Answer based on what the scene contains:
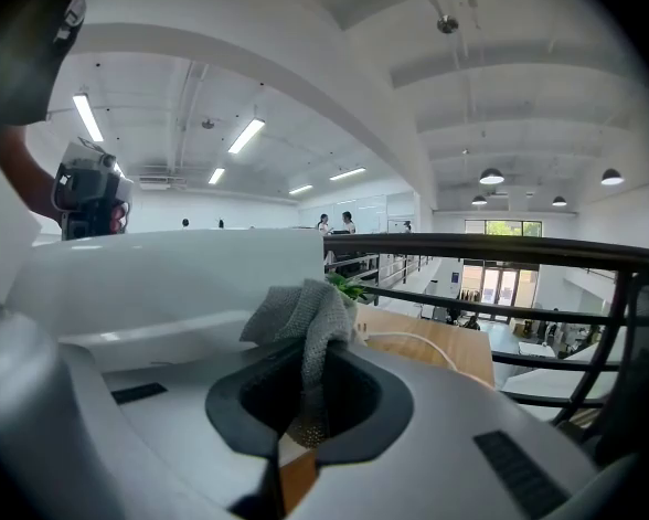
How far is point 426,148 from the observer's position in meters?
3.423

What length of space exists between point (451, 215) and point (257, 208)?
7.056 metres

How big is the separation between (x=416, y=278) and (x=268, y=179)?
552.3cm

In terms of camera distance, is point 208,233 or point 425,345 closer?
point 208,233

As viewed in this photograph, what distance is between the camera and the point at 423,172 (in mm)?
3443

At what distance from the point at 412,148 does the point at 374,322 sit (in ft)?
11.977

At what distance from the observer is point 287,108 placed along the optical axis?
8.176 ft

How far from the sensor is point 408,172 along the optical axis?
276.5 centimetres

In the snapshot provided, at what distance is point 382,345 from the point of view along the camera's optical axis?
0.377 m

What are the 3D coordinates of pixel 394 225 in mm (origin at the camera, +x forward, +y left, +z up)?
(4873, -2159, 1046)

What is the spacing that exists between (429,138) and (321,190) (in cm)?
382.3

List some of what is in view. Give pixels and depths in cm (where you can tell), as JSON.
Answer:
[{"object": "microwave", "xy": [163, 267]}, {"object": "cloth", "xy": [302, 307], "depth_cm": 10.9}]

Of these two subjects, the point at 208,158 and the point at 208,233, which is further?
the point at 208,158

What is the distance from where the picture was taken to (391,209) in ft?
15.998

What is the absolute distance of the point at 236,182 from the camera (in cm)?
501.4

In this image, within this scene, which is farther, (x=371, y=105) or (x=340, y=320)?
(x=371, y=105)

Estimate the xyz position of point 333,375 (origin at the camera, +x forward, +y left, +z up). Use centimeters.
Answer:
(8.4, -0.6, -6.6)

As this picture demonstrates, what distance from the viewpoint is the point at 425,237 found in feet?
1.776
